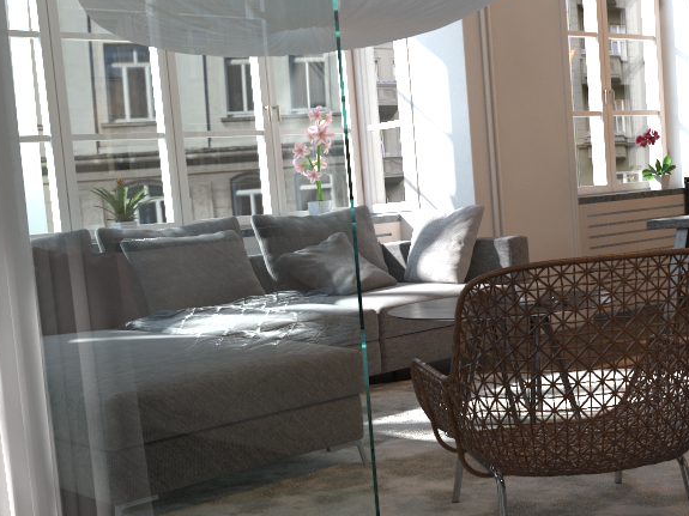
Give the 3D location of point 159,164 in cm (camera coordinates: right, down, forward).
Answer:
(-38, -19, 219)

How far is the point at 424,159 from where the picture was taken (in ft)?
21.2

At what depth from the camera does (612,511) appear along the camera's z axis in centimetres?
280

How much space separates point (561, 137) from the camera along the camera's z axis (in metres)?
6.71

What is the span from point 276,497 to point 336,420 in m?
0.26

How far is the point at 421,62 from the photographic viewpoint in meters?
6.42

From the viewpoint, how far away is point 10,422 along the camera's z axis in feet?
8.21

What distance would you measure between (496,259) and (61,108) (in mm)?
3434

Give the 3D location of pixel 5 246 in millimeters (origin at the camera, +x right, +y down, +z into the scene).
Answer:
(-808, -28, 2504)

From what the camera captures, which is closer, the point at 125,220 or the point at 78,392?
the point at 125,220

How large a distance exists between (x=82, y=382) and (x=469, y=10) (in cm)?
184

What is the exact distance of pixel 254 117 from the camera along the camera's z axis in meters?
1.93

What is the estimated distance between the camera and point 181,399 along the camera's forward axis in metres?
2.22

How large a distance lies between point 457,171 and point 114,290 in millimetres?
4095

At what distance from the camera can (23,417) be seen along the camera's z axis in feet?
8.23

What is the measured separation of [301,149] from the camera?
1.84 m

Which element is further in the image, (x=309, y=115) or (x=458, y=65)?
(x=458, y=65)

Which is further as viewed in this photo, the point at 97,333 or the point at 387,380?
the point at 387,380

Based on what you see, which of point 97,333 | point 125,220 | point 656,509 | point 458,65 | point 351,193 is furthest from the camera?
point 458,65

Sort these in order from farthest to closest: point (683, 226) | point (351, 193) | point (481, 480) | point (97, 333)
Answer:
point (683, 226) > point (481, 480) > point (97, 333) > point (351, 193)

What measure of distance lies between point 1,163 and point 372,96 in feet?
101

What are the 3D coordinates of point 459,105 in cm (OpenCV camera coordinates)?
(66, -88, 622)

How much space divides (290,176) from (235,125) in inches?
7.3
